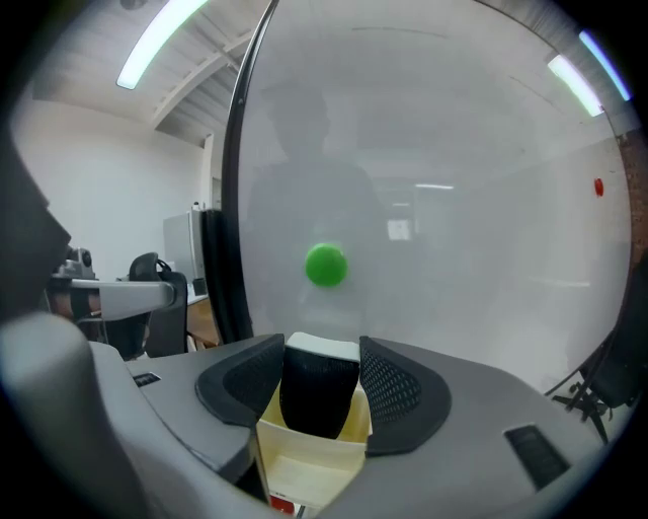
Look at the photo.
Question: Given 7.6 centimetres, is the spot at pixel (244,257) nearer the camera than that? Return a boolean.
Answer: false

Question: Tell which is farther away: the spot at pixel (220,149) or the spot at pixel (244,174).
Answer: spot at pixel (220,149)

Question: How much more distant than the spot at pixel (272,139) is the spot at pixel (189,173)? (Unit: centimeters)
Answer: 193.4

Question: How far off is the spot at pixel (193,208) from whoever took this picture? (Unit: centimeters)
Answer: 174.1

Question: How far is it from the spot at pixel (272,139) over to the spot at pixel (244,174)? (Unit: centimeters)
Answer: 4.1

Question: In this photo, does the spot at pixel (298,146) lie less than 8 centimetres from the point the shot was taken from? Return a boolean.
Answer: false

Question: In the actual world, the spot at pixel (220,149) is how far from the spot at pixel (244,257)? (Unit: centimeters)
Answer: 369.1

